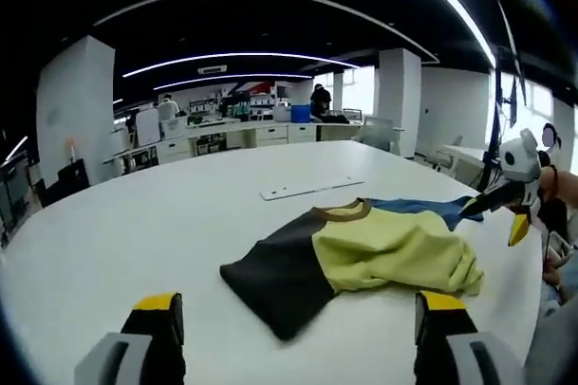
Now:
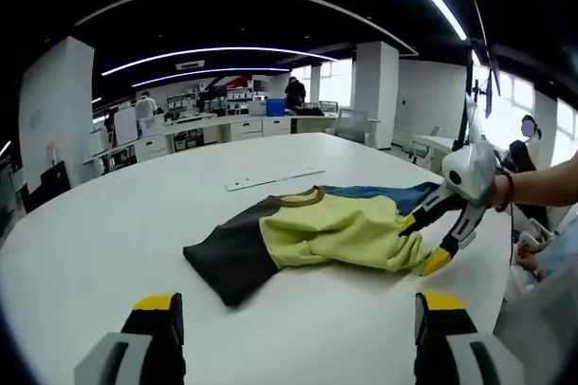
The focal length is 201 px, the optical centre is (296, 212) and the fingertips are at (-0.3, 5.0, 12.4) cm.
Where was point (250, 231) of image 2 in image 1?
[296, 249]
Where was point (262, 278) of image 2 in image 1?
[318, 304]
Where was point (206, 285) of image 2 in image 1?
[250, 313]
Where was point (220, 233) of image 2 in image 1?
[262, 250]
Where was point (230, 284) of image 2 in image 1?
[280, 312]
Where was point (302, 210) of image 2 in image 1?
[350, 225]
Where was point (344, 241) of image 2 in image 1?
[405, 261]
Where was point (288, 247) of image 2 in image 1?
[344, 269]
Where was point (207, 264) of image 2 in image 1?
[250, 286]
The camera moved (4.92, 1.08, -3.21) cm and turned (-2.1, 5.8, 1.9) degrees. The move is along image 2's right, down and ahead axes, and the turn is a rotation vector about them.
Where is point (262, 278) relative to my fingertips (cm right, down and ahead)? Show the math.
Same point in image 1: (318, 304)
Lens distortion: too large to triangulate
Depth ≈ 23.4 cm
Right of the camera ≈ -4.2 cm
Down from the camera ≈ 8.0 cm
From the fingertips = (right, down, depth) - fingertips = (-4.2, 8.0, 23.4) - (-0.3, 5.0, 12.4) = (-3.9, 3.0, 11.0) cm
Would the fingertips close on that exact spot? no
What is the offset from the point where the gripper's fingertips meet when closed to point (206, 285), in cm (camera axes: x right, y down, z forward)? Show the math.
Same point in image 1: (250, 313)
Lens distortion: too large to triangulate
Depth ≈ 23.1 cm
Right of the camera ≈ -11.8 cm
Down from the camera ≈ 9.5 cm
From the fingertips = (right, down, depth) - fingertips = (-11.8, 9.5, 23.1) - (-0.3, 5.0, 12.4) = (-11.5, 4.5, 10.7) cm
Would the fingertips close on that exact spot? no
